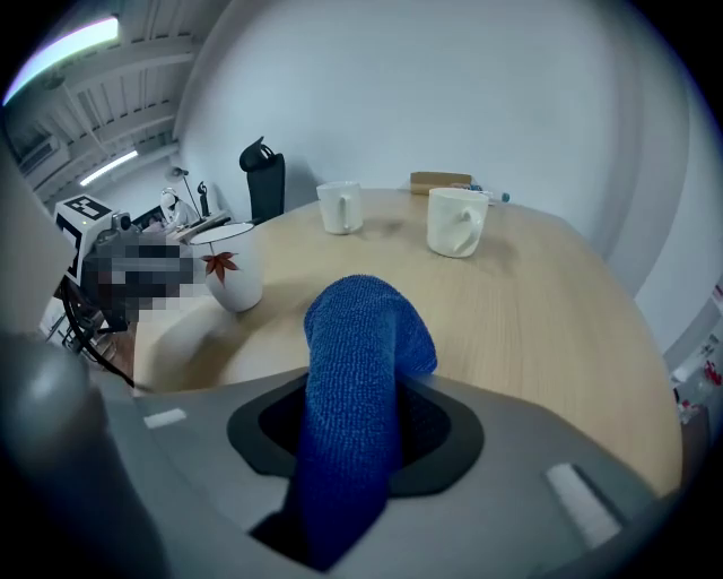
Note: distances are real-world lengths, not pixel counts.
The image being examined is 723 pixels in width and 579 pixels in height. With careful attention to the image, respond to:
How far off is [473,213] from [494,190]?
56.9 centimetres

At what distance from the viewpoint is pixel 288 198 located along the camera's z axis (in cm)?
115.5

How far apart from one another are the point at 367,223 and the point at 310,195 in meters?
0.86

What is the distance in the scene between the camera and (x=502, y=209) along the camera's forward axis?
1.372ft

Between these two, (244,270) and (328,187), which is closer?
(244,270)

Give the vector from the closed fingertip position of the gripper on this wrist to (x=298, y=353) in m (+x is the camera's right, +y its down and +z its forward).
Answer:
(-0.050, 0.010, 0.041)

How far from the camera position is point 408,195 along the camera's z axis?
60.1 cm

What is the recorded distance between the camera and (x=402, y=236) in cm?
31.0

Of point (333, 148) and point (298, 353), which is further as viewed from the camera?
point (333, 148)

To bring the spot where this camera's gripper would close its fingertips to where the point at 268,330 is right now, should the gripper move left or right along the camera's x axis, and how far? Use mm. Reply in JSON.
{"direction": "left", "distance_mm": 94}

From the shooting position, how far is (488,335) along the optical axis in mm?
135

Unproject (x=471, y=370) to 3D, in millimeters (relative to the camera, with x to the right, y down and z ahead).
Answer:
(89, 68, 115)

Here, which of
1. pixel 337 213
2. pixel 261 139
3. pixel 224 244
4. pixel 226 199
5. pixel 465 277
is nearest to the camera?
pixel 224 244

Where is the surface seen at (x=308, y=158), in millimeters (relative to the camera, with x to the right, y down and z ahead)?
(-307, -759, 860)

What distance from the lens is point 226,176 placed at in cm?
143.6

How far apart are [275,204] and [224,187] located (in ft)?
5.17

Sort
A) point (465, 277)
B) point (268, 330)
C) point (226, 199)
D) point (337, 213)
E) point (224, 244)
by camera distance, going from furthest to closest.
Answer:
point (226, 199) → point (337, 213) → point (465, 277) → point (268, 330) → point (224, 244)

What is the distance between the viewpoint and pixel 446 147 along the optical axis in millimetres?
517

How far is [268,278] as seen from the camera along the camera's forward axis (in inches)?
9.96

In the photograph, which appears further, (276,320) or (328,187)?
(328,187)

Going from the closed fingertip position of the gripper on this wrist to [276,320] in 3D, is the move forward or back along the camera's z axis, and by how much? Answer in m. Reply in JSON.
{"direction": "forward", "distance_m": 0.076}

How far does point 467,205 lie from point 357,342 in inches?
8.52

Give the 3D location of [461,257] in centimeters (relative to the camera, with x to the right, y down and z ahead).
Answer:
(15.4, -4.3, 23.6)

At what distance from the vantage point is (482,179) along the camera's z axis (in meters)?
0.51

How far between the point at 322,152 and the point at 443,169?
2.131ft

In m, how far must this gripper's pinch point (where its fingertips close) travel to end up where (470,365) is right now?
0.10

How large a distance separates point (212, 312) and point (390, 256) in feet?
0.93
